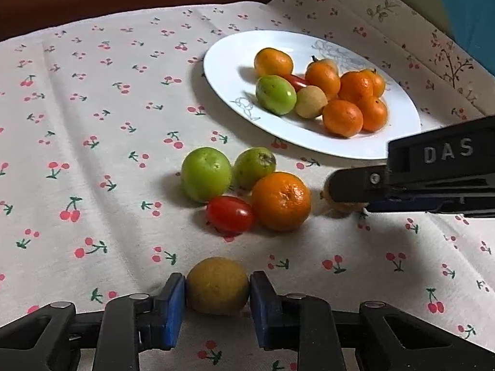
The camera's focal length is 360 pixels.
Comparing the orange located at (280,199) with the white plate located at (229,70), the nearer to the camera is the orange.
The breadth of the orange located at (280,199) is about 1.3 inches.
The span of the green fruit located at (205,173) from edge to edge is 1.1 inches.
